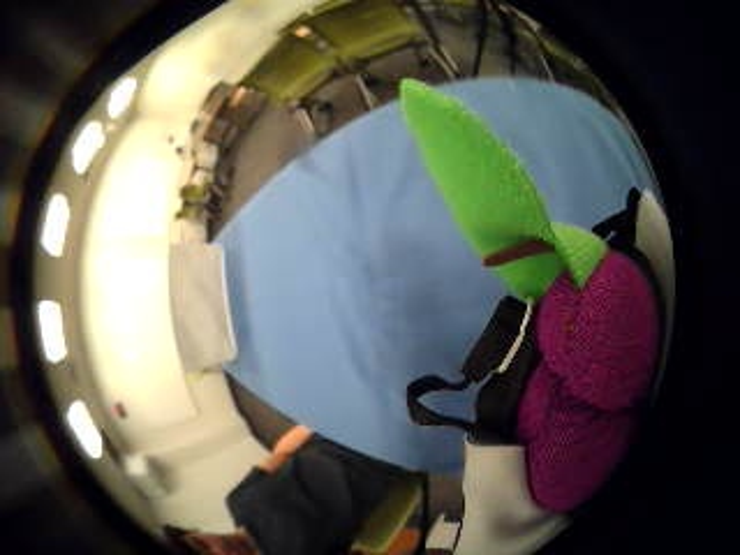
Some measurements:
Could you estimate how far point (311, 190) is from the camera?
0.231 m
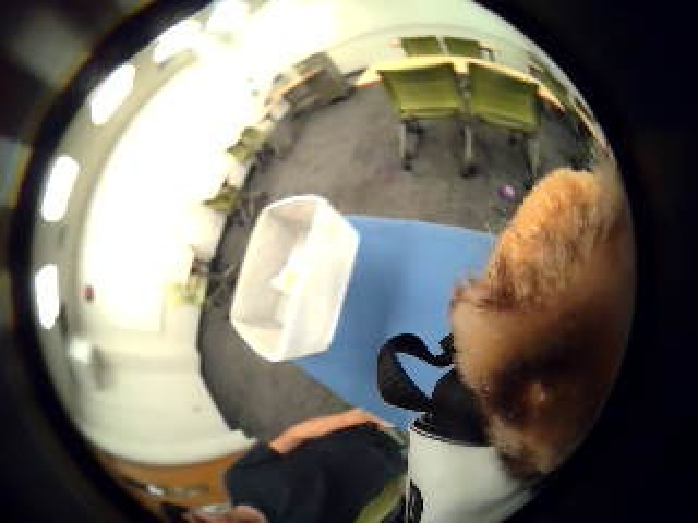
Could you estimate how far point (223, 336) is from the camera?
1.785 m
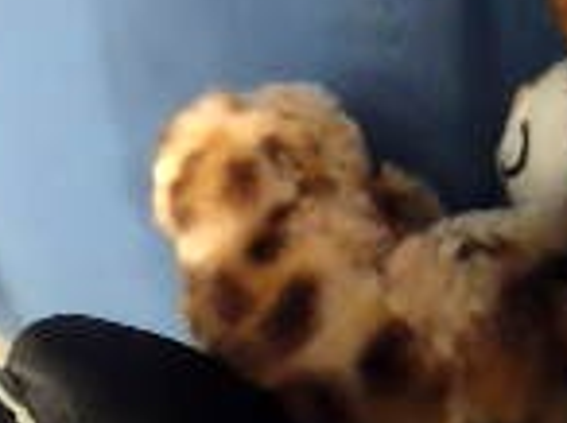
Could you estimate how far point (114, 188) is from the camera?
0.106 m
